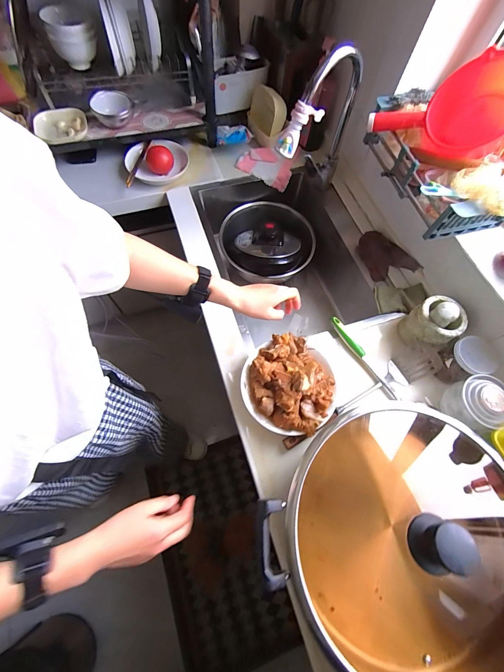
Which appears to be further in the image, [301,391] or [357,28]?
[357,28]

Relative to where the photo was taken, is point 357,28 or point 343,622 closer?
point 343,622

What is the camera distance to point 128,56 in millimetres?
779

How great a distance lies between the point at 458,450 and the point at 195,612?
123.2 cm

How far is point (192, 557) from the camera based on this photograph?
1.16 m

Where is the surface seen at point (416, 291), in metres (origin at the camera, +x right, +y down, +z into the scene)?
(0.433, -0.117, 0.735)

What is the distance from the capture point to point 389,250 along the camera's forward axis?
2.601 feet

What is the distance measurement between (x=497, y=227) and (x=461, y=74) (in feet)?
1.06

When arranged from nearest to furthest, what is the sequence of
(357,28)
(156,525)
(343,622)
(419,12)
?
(156,525) < (343,622) < (419,12) < (357,28)

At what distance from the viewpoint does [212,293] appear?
461 mm

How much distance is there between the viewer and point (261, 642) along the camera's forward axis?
1.07 m

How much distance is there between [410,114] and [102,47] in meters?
0.94

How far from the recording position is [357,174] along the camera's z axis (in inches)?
34.50

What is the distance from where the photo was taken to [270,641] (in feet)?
3.50

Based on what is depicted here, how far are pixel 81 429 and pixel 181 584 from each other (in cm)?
116.4

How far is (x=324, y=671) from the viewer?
1.569 ft

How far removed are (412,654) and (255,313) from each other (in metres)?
0.57

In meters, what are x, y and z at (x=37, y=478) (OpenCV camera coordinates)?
(-0.308, 0.205, 0.402)

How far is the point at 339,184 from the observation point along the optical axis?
92.6cm

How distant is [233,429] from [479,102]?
1.37m

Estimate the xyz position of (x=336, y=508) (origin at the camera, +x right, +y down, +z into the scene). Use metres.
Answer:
(0.152, 0.309, 0.500)

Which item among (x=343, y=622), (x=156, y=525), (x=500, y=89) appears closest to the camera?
(x=156, y=525)

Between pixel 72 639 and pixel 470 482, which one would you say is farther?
pixel 72 639
